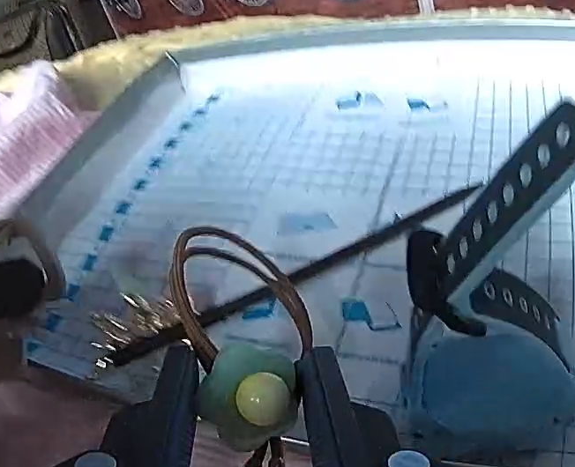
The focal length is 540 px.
* **the spot at pixel (4, 134) z distance from camera:** 12.7 inches
* **the spot at pixel (131, 256) vs the spot at pixel (69, 453) nearer camera:** The spot at pixel (69, 453)
* **the spot at pixel (4, 134) distance from the spot at pixel (246, 83):** 6.7 inches
* **the spot at pixel (369, 95) camera distance:** 12.2 inches
* **more remote of the spot at pixel (403, 33) and the spot at pixel (246, 83):** The spot at pixel (246, 83)
* **dist the spot at pixel (403, 33) to the spot at pixel (413, 313):** 7.5 inches
